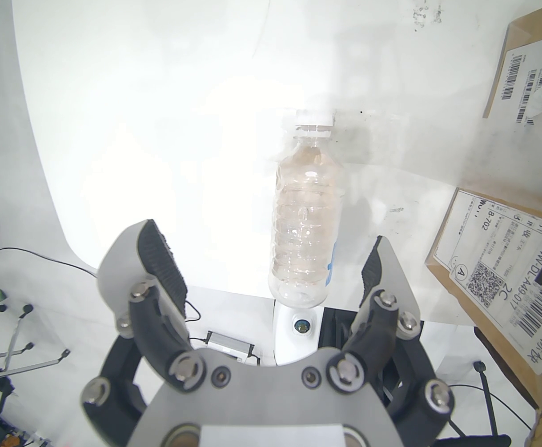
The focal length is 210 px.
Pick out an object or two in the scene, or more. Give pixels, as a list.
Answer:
- clear plastic bottle [305, 226]

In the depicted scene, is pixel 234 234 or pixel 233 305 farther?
pixel 233 305

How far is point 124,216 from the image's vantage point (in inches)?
10.44

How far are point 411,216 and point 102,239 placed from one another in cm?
39.2

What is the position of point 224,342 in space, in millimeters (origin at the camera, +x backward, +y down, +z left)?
(-1179, 681, 266)

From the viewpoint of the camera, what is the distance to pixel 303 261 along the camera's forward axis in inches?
7.58

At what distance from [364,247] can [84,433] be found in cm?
334.0

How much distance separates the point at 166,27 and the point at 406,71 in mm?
214

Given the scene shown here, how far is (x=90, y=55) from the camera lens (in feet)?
0.63

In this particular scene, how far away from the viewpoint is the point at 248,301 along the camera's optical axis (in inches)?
42.89

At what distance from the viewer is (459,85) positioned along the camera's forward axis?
17.2 cm

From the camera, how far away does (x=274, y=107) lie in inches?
7.75

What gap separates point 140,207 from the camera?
25.7 centimetres

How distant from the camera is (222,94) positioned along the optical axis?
197 mm

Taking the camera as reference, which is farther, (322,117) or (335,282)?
(335,282)

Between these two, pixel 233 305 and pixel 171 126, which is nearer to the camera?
pixel 171 126

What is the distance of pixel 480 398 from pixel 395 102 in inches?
81.14

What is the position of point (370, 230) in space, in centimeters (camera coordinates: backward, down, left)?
(-23.6, 0.8, -11.0)
